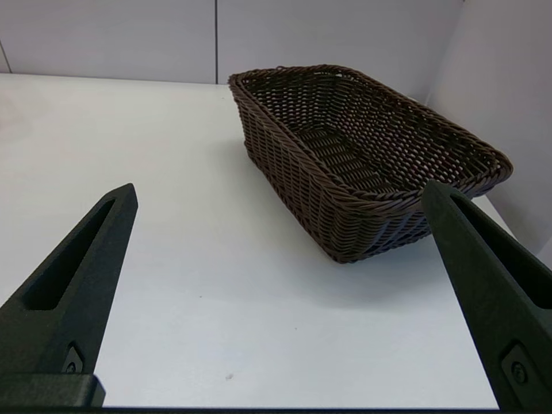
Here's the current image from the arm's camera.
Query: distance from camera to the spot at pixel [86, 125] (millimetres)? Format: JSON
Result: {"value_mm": 561}
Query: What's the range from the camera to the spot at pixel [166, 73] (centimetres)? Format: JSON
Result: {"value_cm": 70.7}
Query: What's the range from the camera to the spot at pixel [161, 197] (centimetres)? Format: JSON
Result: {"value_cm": 43.2}
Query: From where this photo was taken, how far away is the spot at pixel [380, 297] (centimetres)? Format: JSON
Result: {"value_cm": 34.4}
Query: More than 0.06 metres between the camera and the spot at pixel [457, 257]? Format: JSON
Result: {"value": true}
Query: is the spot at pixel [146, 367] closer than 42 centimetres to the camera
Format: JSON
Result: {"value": true}
